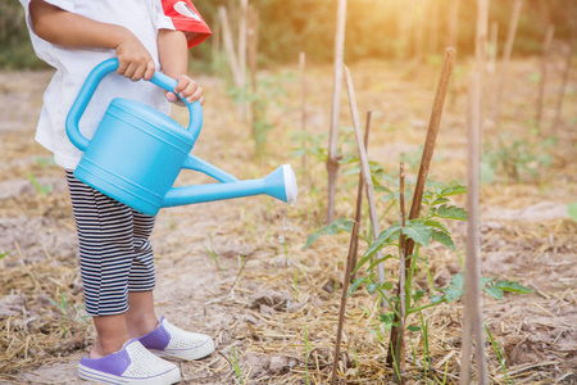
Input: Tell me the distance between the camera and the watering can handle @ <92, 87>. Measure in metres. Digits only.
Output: 1.39
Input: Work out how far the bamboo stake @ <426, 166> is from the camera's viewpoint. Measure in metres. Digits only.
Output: 1.37
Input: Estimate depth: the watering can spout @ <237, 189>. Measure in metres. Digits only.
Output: 1.39
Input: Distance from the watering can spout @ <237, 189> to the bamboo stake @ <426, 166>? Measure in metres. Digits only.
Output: 0.31
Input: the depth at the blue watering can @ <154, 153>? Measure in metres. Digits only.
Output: 1.37
